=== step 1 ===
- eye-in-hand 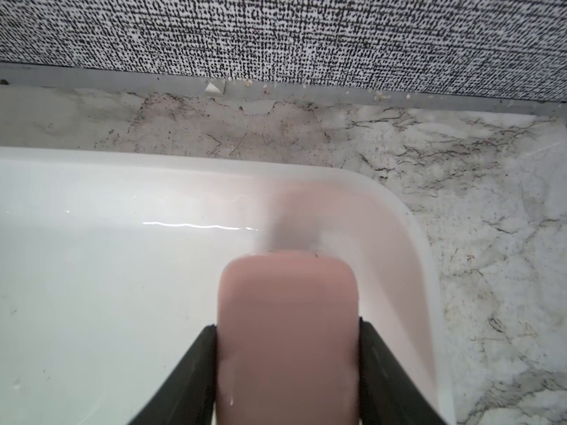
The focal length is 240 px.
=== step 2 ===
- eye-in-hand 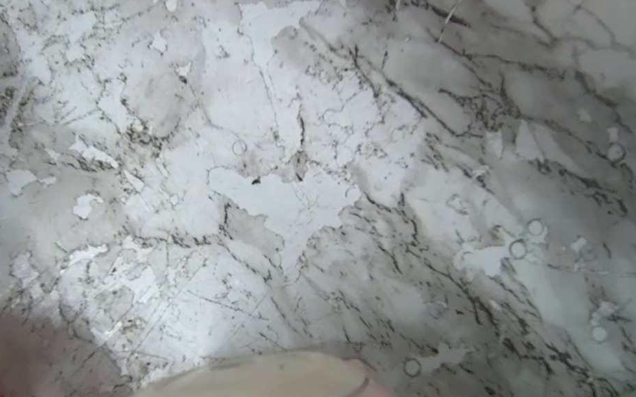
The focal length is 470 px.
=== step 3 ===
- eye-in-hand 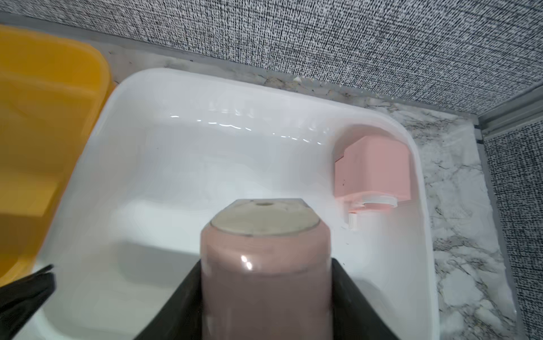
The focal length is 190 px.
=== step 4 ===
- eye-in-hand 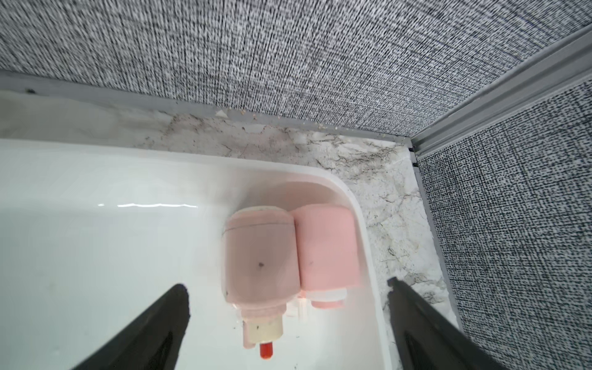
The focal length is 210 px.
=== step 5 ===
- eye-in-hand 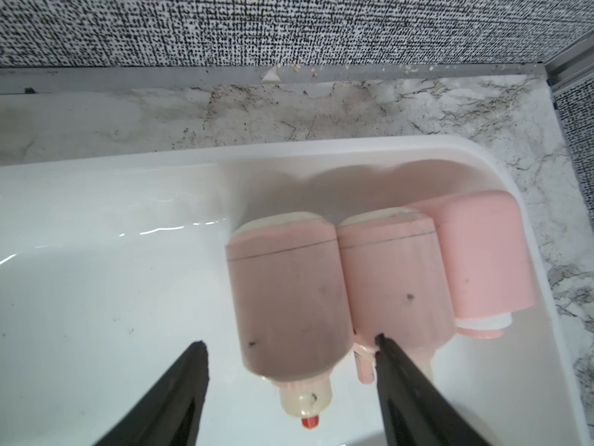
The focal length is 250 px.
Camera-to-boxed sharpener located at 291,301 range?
0.101 m
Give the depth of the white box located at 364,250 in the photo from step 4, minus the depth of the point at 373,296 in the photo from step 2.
0.041 m
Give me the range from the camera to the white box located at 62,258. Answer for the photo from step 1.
0.165 m
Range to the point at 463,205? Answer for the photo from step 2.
0.155 m
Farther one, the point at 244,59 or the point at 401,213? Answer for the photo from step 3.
The point at 244,59
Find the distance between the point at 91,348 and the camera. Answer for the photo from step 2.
0.144 m
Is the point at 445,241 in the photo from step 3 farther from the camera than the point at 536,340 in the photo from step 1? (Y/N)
Y
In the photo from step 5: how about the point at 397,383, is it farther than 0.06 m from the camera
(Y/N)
Y
